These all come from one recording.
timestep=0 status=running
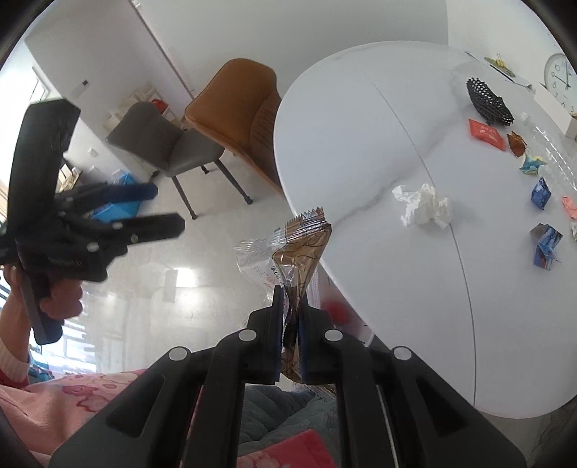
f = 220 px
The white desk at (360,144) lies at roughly 33.3 cm from the camera.
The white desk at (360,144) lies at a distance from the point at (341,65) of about 40.4 cm.
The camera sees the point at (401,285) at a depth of 22.1 cm.
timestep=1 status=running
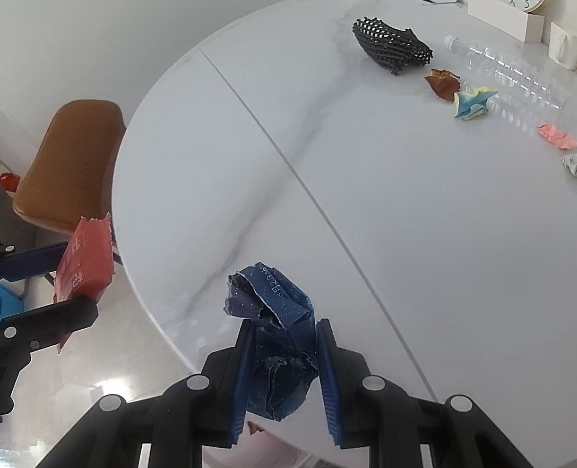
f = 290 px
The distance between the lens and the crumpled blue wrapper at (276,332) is 10.6 cm.
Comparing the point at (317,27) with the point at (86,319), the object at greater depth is the point at (317,27).
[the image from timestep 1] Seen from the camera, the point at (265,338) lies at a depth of 11.0 cm.
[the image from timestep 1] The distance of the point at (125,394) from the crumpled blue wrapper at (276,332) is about 129.3 cm.
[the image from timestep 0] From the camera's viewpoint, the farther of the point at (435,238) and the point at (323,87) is the point at (323,87).
